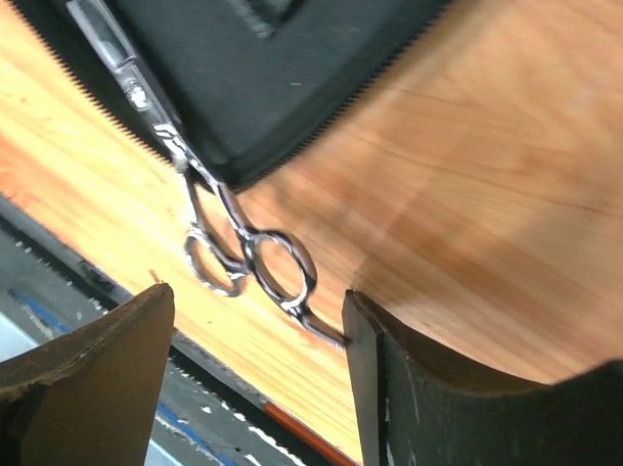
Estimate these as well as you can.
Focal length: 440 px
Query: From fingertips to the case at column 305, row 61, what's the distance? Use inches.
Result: 3.0 in.
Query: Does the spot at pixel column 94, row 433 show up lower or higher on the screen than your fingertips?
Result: Lower.
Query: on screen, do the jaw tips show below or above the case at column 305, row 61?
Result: Below.
